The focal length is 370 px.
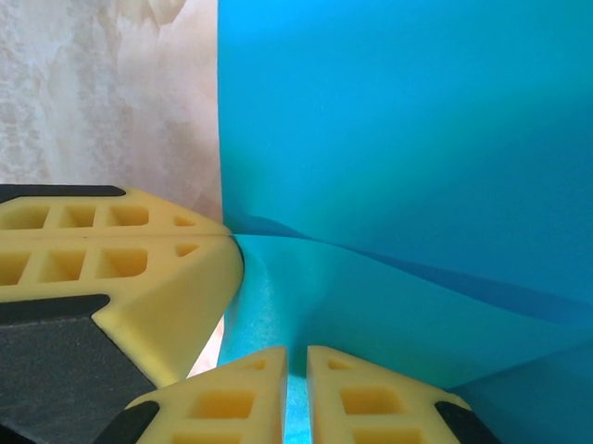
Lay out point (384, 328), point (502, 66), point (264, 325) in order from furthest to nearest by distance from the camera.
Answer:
point (264, 325) > point (384, 328) > point (502, 66)

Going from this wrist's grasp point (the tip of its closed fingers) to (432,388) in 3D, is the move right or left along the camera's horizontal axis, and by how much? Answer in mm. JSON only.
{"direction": "right", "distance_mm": 25}

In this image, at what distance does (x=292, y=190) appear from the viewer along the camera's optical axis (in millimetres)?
88

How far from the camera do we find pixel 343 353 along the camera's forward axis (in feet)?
0.28

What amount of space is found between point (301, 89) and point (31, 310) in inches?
2.76

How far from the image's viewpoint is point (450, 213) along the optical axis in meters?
0.07

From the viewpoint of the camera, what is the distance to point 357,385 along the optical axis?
0.229 ft

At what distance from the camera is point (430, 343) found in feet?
0.23

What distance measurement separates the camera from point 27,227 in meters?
0.09

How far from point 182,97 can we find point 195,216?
0.133 feet

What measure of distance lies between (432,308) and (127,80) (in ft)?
0.42

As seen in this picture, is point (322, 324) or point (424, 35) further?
point (322, 324)

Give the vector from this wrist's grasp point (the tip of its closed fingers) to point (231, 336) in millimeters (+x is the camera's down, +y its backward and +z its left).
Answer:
(-1, -21, 21)

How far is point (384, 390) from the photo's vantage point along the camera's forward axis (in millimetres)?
70

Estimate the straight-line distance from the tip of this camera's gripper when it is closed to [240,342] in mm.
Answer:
25

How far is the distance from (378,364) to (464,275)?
0.03 m

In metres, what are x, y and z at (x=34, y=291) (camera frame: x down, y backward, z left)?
(0.013, -0.070, 0.051)

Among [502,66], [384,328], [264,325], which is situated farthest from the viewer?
[264,325]

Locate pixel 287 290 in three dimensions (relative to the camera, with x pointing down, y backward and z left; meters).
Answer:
(0.017, -0.093, 0.002)

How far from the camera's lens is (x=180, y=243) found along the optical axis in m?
0.09

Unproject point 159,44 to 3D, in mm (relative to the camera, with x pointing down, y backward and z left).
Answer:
(-58, -116, 44)

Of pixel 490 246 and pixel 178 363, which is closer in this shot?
pixel 490 246

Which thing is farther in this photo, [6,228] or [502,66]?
[6,228]

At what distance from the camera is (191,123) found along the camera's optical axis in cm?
11.3

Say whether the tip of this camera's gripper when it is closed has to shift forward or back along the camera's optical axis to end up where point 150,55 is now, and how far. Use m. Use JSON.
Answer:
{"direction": "forward", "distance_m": 0.028}

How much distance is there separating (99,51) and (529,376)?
17.3 centimetres
